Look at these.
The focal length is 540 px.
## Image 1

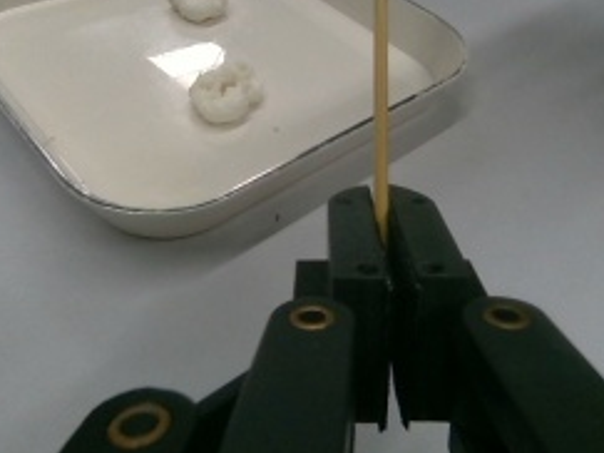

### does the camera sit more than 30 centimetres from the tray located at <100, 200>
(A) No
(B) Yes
A

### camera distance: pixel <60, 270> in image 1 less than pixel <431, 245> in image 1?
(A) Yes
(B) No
B

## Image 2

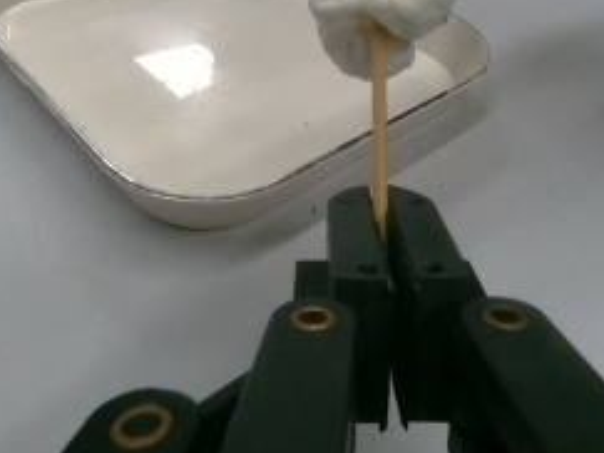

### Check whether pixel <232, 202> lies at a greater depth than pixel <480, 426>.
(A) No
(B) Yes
B

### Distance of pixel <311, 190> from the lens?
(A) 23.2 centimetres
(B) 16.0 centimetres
B

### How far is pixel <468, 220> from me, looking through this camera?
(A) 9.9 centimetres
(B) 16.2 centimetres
B

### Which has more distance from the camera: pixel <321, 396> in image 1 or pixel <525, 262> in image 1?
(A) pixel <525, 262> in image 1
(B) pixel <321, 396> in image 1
A

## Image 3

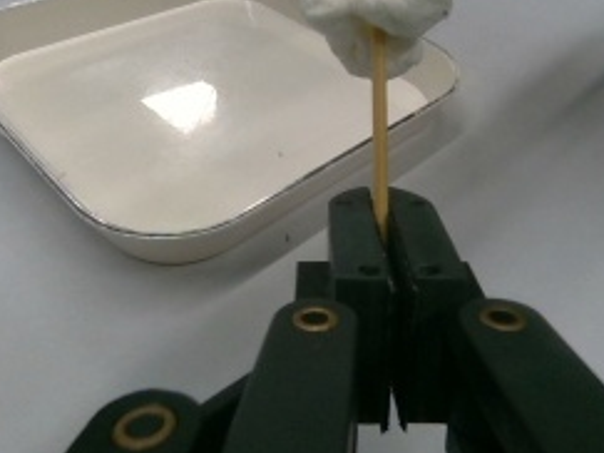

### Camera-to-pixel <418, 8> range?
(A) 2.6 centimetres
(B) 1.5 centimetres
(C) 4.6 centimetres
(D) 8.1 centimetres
D

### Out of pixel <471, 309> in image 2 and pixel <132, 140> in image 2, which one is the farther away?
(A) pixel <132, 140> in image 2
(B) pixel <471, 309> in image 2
A

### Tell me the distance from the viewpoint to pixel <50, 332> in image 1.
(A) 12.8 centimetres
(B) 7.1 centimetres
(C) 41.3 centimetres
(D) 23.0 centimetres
A

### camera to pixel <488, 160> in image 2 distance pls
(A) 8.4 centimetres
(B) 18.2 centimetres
B

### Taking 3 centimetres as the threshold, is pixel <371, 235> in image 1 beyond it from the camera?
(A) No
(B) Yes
B

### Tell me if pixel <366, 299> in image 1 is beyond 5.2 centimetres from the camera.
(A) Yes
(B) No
A

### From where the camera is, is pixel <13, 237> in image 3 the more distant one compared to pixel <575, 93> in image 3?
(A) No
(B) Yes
A

